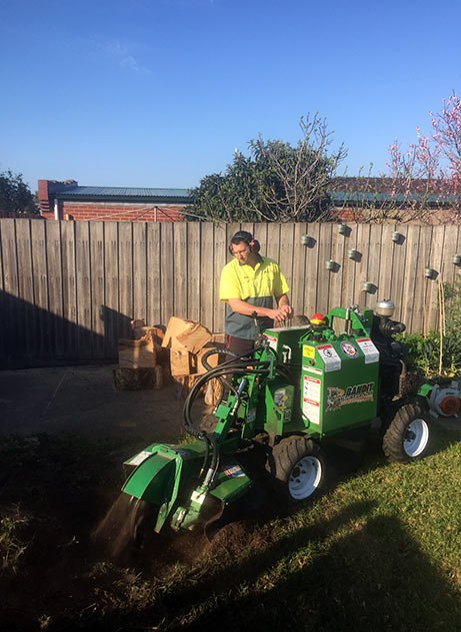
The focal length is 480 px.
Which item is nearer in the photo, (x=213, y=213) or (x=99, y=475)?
(x=99, y=475)

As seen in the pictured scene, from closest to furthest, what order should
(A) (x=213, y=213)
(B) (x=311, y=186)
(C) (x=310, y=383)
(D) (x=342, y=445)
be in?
(C) (x=310, y=383)
(D) (x=342, y=445)
(B) (x=311, y=186)
(A) (x=213, y=213)

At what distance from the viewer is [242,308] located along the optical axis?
4.16 metres

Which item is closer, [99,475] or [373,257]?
[99,475]

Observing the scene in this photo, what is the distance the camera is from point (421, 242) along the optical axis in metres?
7.81

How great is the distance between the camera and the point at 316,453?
358cm

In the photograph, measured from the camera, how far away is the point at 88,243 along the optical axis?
728 centimetres

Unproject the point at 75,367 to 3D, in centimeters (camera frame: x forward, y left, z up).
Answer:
(723, 233, -78)

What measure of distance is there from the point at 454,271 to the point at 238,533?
6343 millimetres

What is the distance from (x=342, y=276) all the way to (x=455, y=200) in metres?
6.05

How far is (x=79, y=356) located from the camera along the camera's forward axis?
7.43m

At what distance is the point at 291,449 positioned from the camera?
343cm

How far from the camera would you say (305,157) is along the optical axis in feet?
32.9

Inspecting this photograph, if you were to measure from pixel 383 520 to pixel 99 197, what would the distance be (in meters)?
17.2

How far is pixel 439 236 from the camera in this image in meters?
7.80

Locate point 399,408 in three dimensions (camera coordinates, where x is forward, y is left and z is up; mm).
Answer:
(4215, -1482, -815)

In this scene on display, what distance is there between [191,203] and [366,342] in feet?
49.8

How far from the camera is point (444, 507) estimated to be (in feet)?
11.8

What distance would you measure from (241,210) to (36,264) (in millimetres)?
5769

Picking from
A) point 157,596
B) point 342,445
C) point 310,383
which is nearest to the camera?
point 157,596

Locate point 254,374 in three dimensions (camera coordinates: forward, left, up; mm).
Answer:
(3510, -175, -431)

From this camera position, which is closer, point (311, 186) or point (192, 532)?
point (192, 532)

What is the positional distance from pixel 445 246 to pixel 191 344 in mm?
4572
